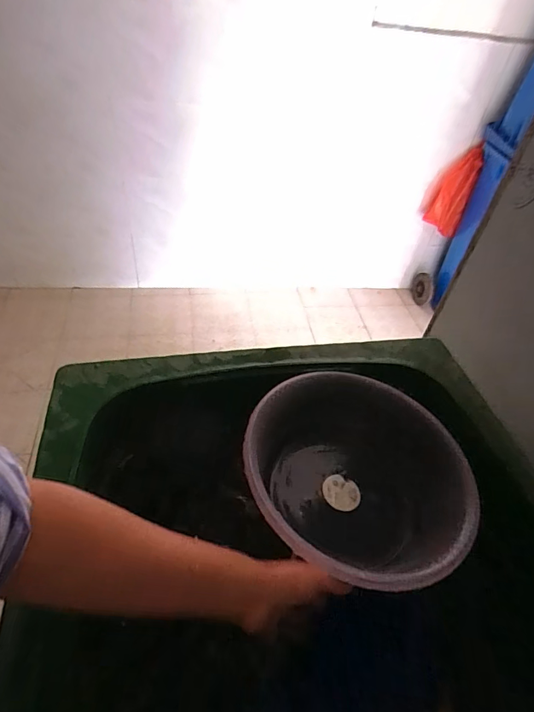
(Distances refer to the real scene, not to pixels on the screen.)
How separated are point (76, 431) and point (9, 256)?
2.054 m

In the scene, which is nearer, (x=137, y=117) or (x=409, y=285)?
(x=137, y=117)

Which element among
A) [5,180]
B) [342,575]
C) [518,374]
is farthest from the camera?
[5,180]

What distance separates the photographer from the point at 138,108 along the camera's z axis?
173.9 cm

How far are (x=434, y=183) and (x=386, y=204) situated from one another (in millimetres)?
247

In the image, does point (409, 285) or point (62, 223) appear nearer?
point (62, 223)

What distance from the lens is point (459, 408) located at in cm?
52.6

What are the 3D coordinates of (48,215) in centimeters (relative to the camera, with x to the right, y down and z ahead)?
(-108.2, -69.8, 204.0)

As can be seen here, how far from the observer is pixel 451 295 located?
69.5cm

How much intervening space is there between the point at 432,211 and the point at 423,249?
0.216m

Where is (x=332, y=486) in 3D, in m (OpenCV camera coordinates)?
(0.084, 0.168, 0.527)

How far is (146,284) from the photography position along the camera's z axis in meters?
2.243

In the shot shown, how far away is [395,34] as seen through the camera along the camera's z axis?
4.538 ft

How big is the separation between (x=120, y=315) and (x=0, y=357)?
1.891 ft

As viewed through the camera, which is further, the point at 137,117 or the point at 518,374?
the point at 137,117

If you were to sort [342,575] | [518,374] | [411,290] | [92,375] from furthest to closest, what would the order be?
[411,290]
[518,374]
[92,375]
[342,575]

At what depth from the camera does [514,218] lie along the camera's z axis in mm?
564

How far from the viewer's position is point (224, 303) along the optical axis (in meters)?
2.306

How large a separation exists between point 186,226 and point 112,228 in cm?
36.9

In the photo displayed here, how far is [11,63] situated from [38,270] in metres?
0.901

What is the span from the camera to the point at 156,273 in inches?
87.31

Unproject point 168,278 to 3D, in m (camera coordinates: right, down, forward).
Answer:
(-0.533, -0.423, 2.237)

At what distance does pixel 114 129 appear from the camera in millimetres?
1800
